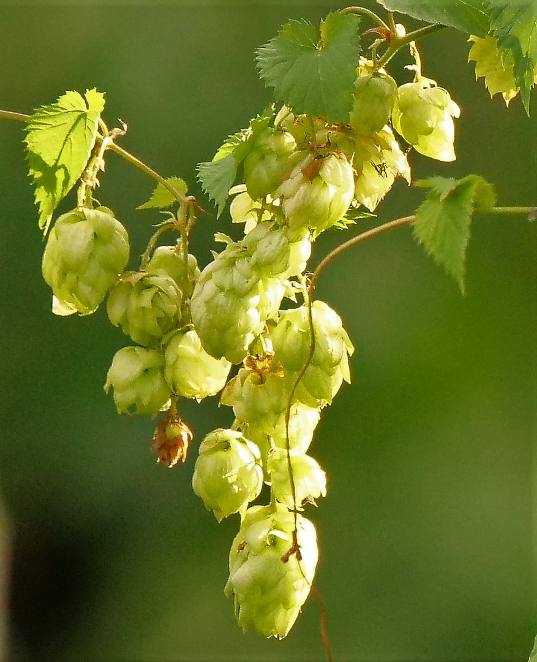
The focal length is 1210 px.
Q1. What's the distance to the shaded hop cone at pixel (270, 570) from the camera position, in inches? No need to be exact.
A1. It's roughly 14 in from the lens.

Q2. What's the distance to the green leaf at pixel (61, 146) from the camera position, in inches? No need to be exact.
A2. It's roughly 15 in from the lens.

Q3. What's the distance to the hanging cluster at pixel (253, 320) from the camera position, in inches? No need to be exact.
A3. It's roughly 13 in from the lens.

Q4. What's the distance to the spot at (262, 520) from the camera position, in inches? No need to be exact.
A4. It's roughly 14 in from the lens.

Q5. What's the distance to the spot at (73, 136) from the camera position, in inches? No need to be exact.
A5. It's roughly 14 in from the lens.

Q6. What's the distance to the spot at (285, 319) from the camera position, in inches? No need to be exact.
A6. It's roughly 14 in from the lens.

